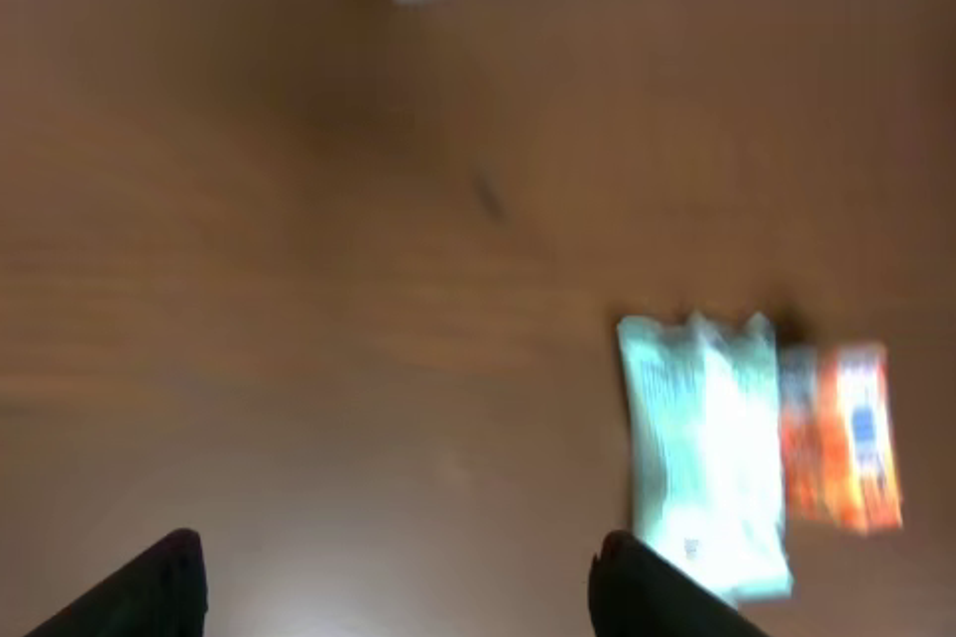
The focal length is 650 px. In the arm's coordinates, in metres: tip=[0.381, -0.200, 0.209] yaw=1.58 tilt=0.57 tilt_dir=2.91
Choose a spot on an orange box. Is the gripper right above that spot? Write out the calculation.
Orange box: pixel (836, 415)
Where the gripper would land: (321, 450)
Gap right in the picture ≈ 0.238 m
Gap up in the picture ≈ 0.019 m
Picture right, in the arm's axes = (cos(yaw), sin(yaw)) = (cos(1.58), sin(1.58)) = (-0.009, 1.000)
Picture up, in the arm's axes = (-sin(yaw), cos(yaw)) = (-1.000, -0.009)
Move = gap right × picture right + gap up × picture up = 0.238 × (-0.009, 1.000) + 0.019 × (-1.000, -0.009) = (-0.021, 0.238) m
New position = tip + move = (0.381, -0.200) + (-0.021, 0.238) = (0.360, 0.038) m
Length of the move = √((-0.021)² + 0.238²) = 0.239 m
Lined up (within 0.02 m)? 0.239 ≥ 0.02, so no
